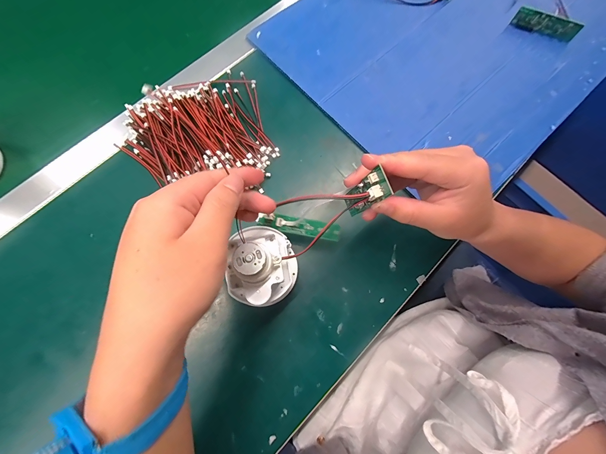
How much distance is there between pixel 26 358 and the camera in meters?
0.253

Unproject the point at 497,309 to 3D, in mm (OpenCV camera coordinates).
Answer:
(244, 103, 332)

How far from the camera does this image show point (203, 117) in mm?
299

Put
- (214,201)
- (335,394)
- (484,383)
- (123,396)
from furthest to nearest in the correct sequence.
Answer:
1. (335,394)
2. (484,383)
3. (214,201)
4. (123,396)

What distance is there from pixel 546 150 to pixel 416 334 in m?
0.821

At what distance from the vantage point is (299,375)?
25.6 cm

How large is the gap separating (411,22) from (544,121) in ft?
0.709

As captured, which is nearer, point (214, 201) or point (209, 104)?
point (214, 201)

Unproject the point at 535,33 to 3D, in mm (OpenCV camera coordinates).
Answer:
(313, -261, 357)

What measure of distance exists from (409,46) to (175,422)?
459mm

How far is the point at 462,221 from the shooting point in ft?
0.666

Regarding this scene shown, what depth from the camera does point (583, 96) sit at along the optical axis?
1.121ft

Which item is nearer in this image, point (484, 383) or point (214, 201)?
point (214, 201)

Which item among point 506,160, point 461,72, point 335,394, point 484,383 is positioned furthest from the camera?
point 335,394

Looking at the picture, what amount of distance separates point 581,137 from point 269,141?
89.2 centimetres

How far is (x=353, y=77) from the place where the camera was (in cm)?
34.1

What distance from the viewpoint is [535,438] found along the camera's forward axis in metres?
0.189

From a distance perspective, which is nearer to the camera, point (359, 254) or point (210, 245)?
point (210, 245)

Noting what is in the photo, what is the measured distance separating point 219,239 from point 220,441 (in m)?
0.211

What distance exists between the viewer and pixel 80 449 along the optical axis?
0.364 feet

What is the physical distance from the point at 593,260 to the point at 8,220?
0.690 meters

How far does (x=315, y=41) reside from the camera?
35.1 cm

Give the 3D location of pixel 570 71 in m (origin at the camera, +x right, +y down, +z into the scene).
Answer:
(0.353, -0.205, 0.349)
